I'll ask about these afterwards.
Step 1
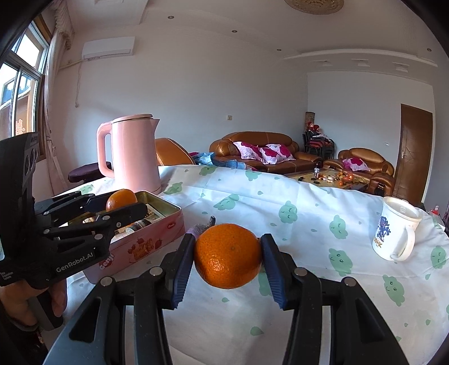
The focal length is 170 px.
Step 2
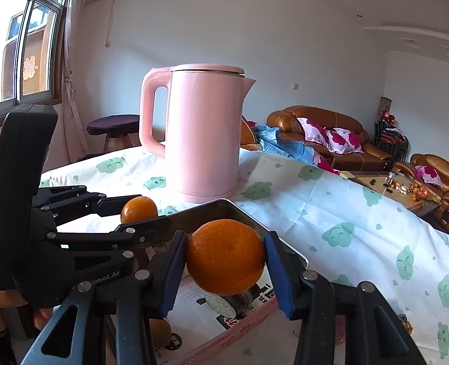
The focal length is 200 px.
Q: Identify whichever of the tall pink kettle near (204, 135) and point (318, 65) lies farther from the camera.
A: point (318, 65)
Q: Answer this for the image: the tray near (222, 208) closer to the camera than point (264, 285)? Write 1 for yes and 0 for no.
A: 0
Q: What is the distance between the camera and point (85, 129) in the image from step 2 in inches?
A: 76.0
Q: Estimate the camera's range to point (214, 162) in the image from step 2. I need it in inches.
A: 12.7
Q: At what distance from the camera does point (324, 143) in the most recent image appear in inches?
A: 85.3
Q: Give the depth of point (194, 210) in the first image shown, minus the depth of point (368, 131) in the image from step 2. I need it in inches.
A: -113.3
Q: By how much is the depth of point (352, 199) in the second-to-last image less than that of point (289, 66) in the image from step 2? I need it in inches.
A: 80.9
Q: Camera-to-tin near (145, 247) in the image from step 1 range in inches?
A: 9.1
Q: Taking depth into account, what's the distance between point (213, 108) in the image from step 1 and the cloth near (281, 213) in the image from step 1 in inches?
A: 107.9
